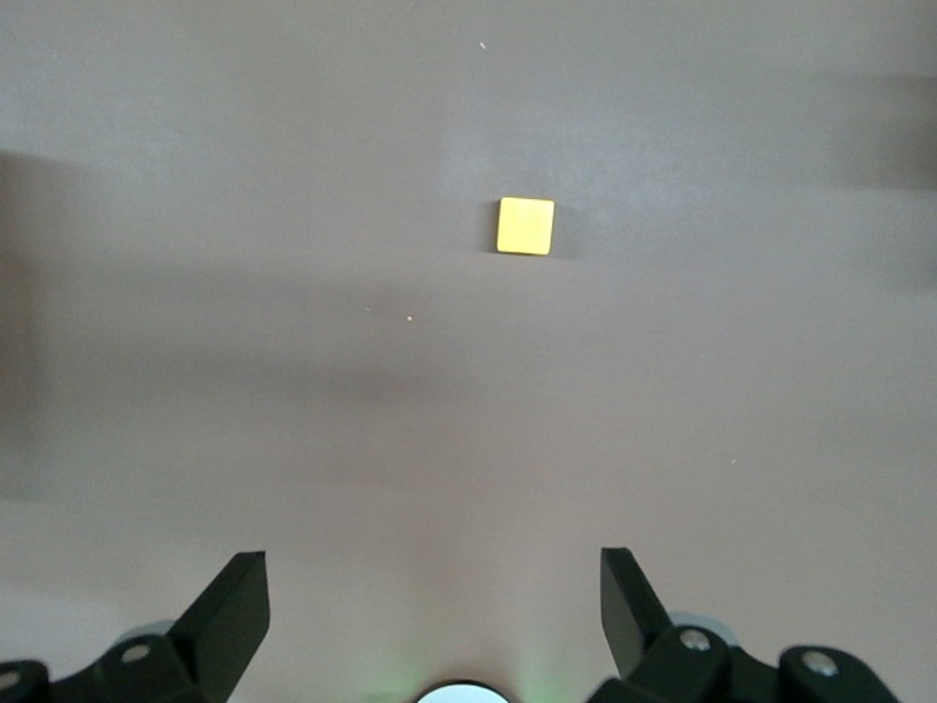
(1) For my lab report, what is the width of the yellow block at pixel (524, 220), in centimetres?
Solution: My estimate is 5.0 cm.
